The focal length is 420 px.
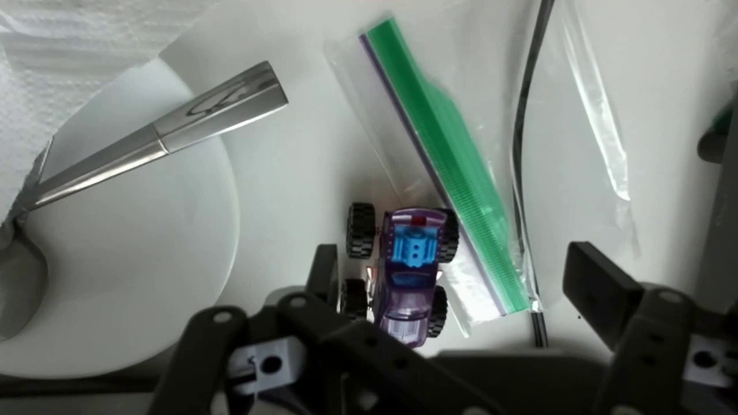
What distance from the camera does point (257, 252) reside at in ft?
0.689

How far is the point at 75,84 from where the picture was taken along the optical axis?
158 mm

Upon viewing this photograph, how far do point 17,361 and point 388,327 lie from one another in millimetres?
177

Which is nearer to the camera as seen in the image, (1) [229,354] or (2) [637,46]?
(1) [229,354]

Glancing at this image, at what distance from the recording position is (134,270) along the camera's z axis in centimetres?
20.1

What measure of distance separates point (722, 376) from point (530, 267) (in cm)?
11.4

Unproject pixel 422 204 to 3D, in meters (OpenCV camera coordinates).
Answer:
(0.025, -0.003, 0.212)

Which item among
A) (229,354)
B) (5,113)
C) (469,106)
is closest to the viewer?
(229,354)

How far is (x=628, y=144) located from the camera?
220 mm

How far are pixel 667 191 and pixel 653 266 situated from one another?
0.144 feet

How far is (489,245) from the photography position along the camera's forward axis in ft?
0.719

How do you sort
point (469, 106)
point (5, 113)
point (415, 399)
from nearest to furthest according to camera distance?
point (415, 399) → point (5, 113) → point (469, 106)

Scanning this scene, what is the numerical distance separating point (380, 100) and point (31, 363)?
207 millimetres

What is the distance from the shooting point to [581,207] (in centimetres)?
22.5

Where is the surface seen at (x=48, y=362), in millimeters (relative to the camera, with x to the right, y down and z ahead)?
(-155, 73, 202)

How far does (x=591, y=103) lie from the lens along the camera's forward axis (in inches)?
8.33

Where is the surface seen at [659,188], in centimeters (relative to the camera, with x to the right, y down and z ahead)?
(15.5, -1.2, 22.8)

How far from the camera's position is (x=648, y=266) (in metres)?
0.241

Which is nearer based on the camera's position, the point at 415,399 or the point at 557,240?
the point at 415,399

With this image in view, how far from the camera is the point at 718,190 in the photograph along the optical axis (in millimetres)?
214

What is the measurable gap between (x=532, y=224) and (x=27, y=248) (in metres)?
0.241

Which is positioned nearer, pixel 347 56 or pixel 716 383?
pixel 716 383

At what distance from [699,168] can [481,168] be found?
123mm
